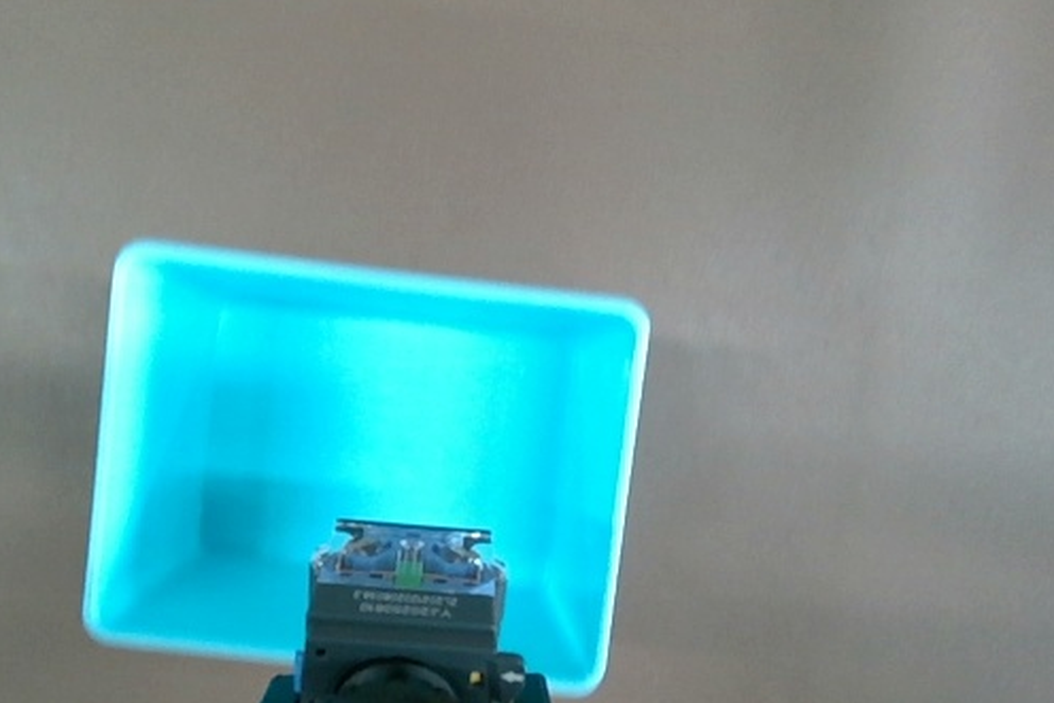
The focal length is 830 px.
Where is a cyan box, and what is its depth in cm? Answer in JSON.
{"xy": [292, 396], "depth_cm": 28.9}
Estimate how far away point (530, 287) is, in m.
0.288
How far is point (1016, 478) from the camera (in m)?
0.296
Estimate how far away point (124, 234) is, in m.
0.285
